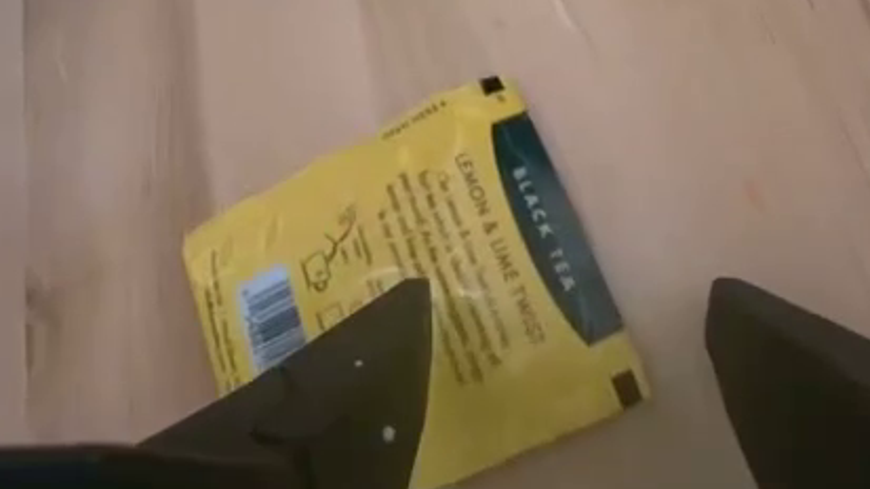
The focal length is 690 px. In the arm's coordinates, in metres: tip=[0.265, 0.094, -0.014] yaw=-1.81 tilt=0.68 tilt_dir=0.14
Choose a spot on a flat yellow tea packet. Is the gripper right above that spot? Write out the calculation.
Flat yellow tea packet: at (498, 361)
Spot straight below the gripper: (584, 309)
Gap right in the image ≈ -0.014 m
Gap up in the image ≈ -0.009 m
Image right, in the arm's axes = (cos(yaw), sin(yaw)) = (cos(-1.81), sin(-1.81)) = (-0.237, -0.972)
Image up, in the arm's axes = (-sin(yaw), cos(yaw)) = (0.972, -0.237)
Move = gap right × image right + gap up × image up = -0.014 × (-0.237, -0.972) + (-0.009) × (0.972, -0.237) = (-0.005, 0.016) m
Target = tip + move = (0.265, 0.094) + (-0.005, 0.016) = (0.260, 0.110) m
Distance to move = √((-0.005)² + 0.016²) = 0.017 m
Lined up (within 0.02 m)? 0.017 < 0.02, so yes
